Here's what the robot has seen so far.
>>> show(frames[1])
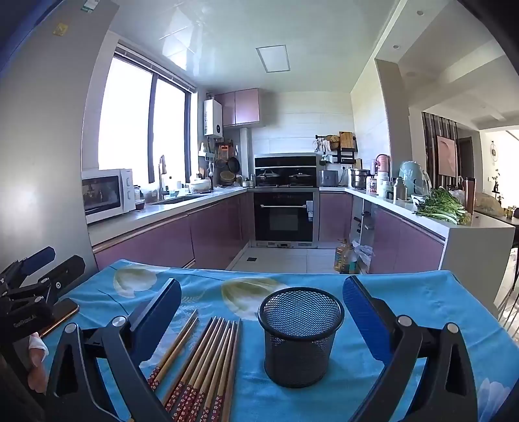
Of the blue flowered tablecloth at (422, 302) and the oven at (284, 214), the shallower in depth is the blue flowered tablecloth.
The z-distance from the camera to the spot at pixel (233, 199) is 2.19m.
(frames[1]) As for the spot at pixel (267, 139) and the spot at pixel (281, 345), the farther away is the spot at pixel (267, 139).
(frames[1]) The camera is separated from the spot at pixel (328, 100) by 2.54m.
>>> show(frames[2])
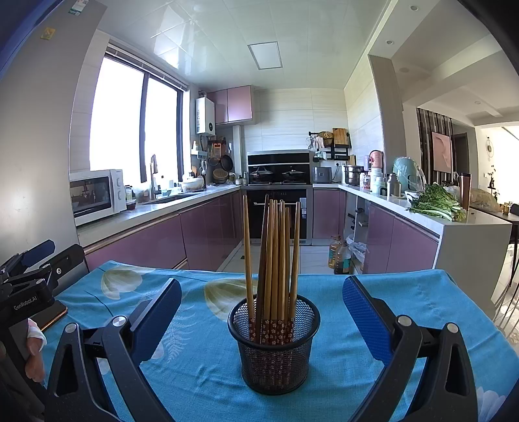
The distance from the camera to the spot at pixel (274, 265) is 0.22m.
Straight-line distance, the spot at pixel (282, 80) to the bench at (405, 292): 2.92m.
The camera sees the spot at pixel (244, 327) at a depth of 0.19m.
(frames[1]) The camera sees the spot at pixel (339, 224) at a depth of 2.43m.
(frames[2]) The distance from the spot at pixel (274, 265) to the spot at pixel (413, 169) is 1.70m.
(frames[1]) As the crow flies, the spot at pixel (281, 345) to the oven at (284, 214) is 2.41m.
